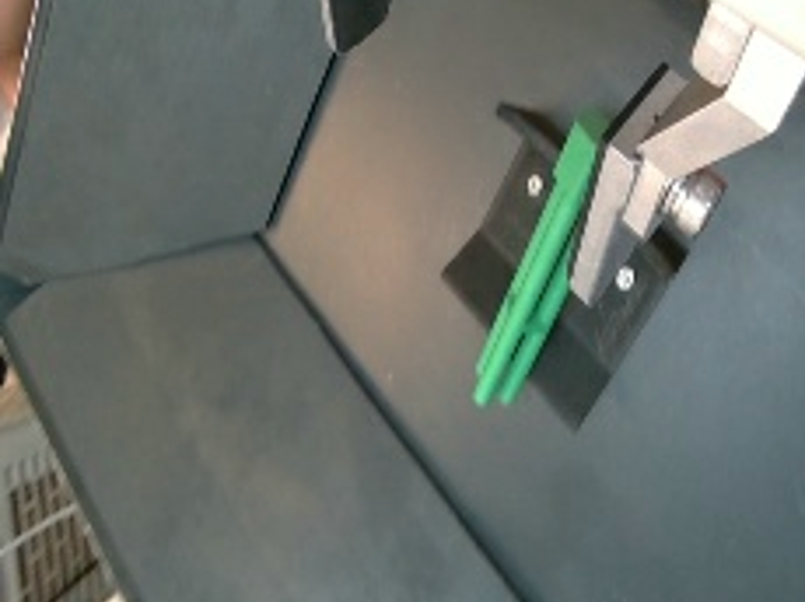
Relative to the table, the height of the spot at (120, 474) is 12.9 centimeters.
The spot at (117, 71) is 10.7 centimeters above the table.
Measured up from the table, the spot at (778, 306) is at 0.0 centimeters.
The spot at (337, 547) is 6.3 centimeters above the table.
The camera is 37.3 centimeters above the table.
